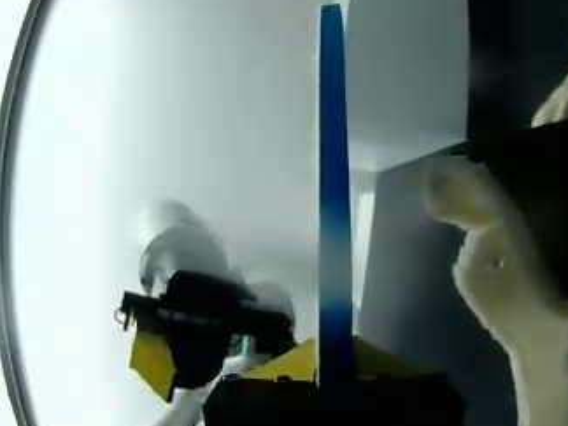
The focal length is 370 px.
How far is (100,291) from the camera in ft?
5.335

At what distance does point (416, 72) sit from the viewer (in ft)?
1.127

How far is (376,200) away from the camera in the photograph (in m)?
0.730

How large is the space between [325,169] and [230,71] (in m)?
1.623

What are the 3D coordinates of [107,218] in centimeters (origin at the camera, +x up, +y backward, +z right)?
(-2.5, -162.0, -84.0)

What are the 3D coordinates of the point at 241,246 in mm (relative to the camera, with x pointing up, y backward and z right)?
(-143, -1600, -188)

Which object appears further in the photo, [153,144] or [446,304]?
[153,144]

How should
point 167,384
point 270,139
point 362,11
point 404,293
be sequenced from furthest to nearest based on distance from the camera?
point 270,139 → point 404,293 → point 362,11 → point 167,384

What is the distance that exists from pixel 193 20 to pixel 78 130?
2.555 ft

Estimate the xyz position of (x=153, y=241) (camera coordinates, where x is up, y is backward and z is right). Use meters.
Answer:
(-0.028, -0.358, -0.133)

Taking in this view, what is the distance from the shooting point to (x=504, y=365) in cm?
23.2

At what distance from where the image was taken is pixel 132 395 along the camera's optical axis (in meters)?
1.613

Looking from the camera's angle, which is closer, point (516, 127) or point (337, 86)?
point (337, 86)

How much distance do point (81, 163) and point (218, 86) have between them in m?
0.774

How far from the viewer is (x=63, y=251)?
163.8 cm

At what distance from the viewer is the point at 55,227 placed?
5.387 ft

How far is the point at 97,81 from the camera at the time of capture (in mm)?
1610

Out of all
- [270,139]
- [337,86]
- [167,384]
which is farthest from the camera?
[270,139]

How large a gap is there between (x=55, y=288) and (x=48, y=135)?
2.557 ft

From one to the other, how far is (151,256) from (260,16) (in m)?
1.531

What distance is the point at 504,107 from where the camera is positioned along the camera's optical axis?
0.900 ft

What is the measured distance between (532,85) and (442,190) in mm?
209

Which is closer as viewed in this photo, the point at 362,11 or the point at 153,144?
the point at 362,11
